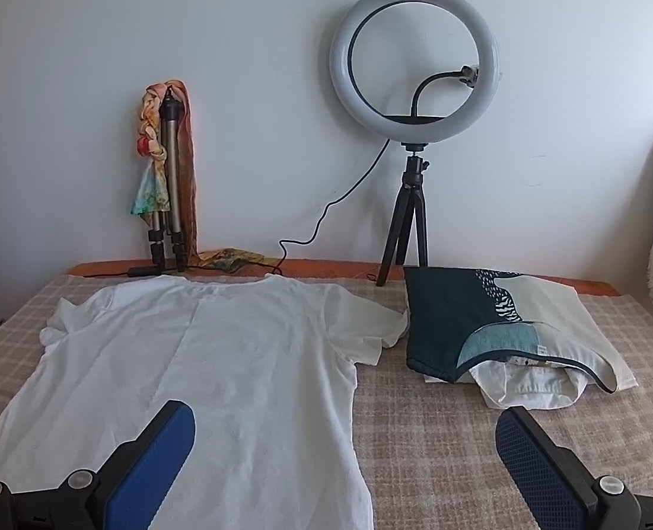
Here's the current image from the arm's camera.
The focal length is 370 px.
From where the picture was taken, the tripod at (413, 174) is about 53 cm away.
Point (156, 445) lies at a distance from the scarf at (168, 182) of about 56 cm.
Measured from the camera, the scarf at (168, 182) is 56 cm away.
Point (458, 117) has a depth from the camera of 46 cm.
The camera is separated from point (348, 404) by 33 cm.
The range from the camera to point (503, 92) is 52 cm.
